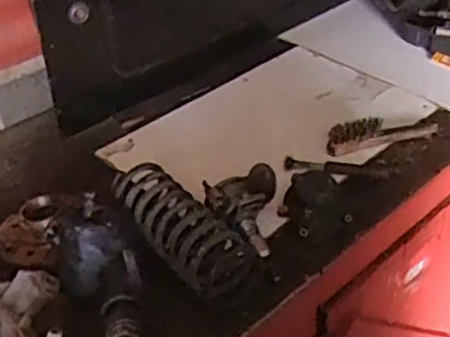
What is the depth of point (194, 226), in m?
0.87
